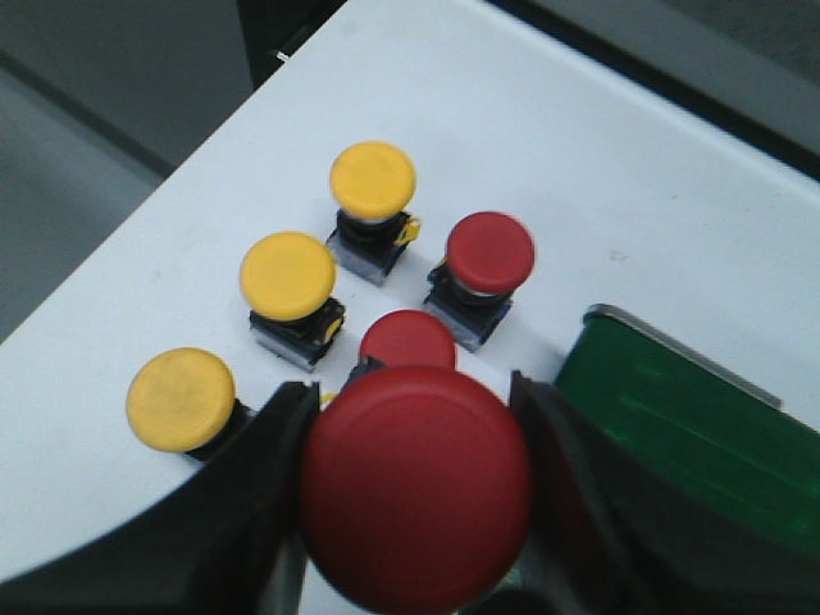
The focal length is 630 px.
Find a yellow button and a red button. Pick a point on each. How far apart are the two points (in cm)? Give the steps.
Yellow button: at (183, 391), depth ≈ 23.1 cm
Red button: at (417, 477), depth ≈ 9.8 cm
Gap in the image plane ≈ 8.5 cm
Depth gap = 23.1 - 9.8 = 13.3 cm
Total distance = √(gap in the image plane² + depth gap²) = √(8.5² + 13.3²) = 15.8 cm
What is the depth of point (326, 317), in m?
0.28
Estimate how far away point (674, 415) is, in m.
0.25
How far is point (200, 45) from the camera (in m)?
0.71
